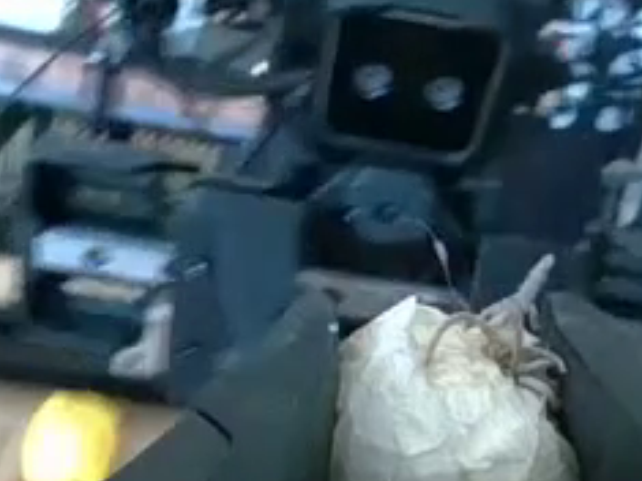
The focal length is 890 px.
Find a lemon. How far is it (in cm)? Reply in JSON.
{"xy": [66, 438], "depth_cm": 45.2}
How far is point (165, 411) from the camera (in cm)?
56.0
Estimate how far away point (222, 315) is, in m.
0.206
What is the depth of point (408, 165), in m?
0.229
